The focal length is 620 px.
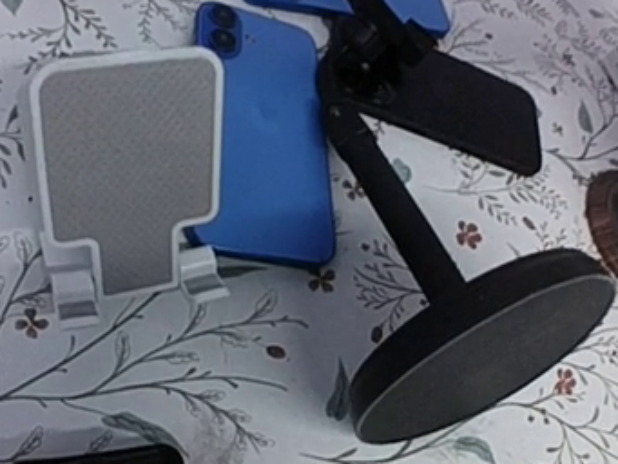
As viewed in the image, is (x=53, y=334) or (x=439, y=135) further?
(x=439, y=135)

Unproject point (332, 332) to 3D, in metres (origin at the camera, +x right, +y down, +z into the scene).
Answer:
(0.011, 0.045, 0.272)

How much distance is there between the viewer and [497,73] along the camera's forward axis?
15.74 inches

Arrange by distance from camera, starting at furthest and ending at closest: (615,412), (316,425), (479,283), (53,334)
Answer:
(615,412)
(316,425)
(53,334)
(479,283)

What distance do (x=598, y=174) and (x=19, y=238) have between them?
356 mm

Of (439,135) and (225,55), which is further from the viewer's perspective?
(439,135)

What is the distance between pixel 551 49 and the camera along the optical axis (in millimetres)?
442

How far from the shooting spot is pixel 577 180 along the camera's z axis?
0.381m

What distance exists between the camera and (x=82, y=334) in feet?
0.762

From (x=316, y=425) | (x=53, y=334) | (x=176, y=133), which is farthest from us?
(x=316, y=425)

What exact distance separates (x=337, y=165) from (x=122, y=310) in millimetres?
133

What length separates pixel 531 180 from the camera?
1.195 ft

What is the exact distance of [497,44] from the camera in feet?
1.368

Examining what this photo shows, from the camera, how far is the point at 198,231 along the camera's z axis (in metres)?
0.252

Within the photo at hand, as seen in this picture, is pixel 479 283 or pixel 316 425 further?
pixel 316 425

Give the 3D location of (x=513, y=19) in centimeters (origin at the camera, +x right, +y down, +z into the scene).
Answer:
(16.0, -16.3, 44.1)

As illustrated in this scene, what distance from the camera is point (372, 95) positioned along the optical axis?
0.334 meters

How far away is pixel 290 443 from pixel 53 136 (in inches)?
5.92

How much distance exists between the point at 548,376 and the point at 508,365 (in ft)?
0.312

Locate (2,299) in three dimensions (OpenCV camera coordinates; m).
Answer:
(-0.122, 0.028, 0.225)

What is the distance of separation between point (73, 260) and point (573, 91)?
37.0 cm

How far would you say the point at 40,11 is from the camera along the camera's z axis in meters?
0.292

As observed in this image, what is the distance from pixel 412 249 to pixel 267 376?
8.0 centimetres
